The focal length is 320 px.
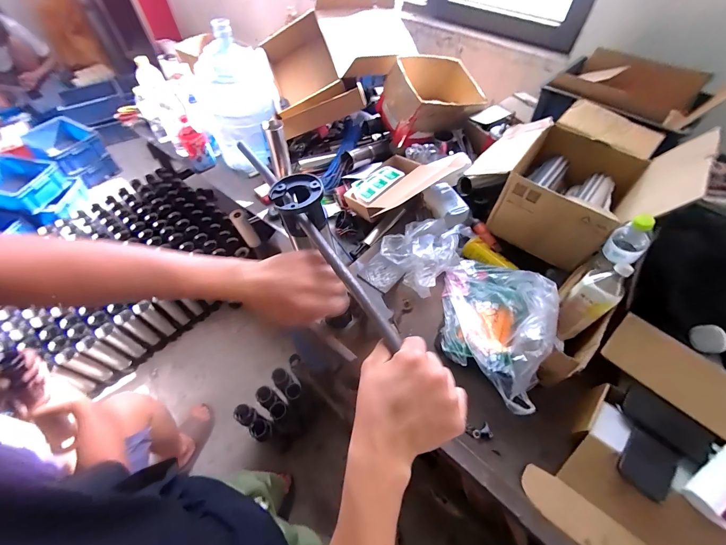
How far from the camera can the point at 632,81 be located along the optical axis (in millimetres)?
956

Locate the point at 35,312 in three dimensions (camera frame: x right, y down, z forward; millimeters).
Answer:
(-1404, 172, 1378)

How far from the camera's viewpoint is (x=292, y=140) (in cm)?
131.4

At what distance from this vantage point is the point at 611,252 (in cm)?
69.1

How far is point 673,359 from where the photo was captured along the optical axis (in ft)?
2.284

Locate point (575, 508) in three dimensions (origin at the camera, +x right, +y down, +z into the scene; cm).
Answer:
(42.1, 46.6, 63.7)

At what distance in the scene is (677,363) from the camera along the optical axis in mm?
694

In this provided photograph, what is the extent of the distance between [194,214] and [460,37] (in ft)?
5.137

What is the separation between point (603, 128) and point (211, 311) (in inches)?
70.58

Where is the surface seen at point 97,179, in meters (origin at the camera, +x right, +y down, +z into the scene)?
(-1.823, -0.639, 2.208)

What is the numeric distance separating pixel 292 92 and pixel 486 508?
5.915 feet

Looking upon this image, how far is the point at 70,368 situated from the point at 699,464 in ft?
6.384

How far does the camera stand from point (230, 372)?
1530 millimetres

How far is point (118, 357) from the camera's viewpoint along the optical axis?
57.39 inches

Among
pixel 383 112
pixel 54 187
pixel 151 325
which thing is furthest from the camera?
pixel 54 187

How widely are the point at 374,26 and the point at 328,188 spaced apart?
737 mm

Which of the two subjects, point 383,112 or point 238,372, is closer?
point 383,112

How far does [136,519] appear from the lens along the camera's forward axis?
12.19 inches

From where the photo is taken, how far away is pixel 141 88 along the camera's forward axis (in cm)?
143.7

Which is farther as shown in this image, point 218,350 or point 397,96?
point 218,350

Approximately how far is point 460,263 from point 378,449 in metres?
0.698

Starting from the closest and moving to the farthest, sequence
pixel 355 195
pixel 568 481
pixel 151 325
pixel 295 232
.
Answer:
pixel 295 232 < pixel 568 481 < pixel 355 195 < pixel 151 325
